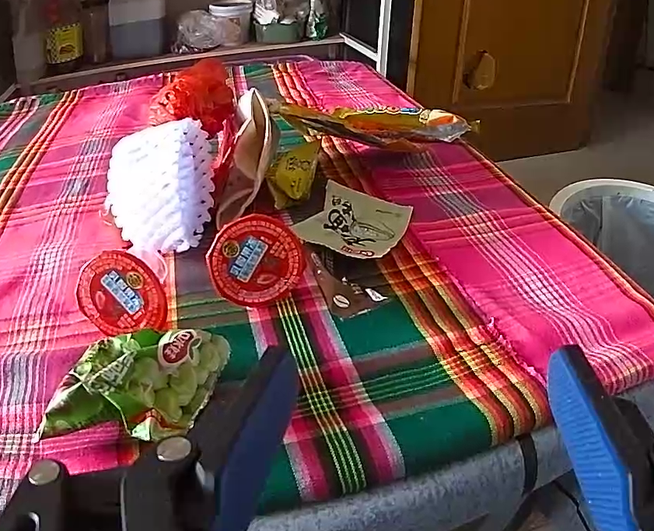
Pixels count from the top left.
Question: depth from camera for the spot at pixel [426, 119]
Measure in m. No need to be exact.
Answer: 0.38 m

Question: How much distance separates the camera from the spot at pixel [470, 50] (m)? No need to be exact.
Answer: 1.21 m

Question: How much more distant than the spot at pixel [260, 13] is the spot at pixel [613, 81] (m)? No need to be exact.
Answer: 1.21 m

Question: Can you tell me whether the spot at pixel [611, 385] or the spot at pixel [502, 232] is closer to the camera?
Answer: the spot at pixel [611, 385]

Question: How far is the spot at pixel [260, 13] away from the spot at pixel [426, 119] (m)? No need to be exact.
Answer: 1.02 m

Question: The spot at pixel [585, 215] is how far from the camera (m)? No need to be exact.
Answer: 0.44 m

